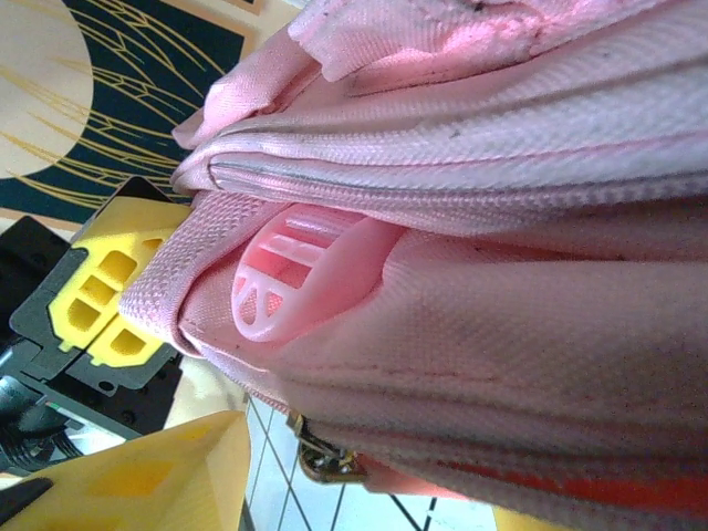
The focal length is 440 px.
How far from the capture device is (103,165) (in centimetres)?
56.9

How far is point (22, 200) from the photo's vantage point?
54.2 centimetres

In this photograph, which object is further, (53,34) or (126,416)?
(53,34)

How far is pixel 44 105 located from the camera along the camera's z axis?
0.533 metres

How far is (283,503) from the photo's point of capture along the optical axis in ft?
1.468

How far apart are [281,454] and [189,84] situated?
490mm

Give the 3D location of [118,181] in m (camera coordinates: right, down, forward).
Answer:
(-0.313, -0.118, 0.579)

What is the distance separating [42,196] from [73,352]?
50.0 centimetres

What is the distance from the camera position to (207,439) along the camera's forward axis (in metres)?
0.076

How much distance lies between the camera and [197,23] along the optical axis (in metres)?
0.582

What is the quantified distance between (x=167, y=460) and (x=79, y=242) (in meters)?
0.111

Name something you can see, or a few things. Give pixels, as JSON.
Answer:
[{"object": "visible zip", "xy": [443, 177]}]

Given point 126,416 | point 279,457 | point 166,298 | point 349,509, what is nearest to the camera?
point 166,298

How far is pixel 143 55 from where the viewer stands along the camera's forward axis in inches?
22.19

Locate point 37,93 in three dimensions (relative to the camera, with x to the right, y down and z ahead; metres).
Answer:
(-0.387, -0.216, 0.528)

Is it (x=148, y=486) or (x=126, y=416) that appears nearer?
(x=148, y=486)

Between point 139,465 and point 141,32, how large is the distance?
64.0 centimetres

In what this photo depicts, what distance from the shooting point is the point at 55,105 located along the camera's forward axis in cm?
53.8
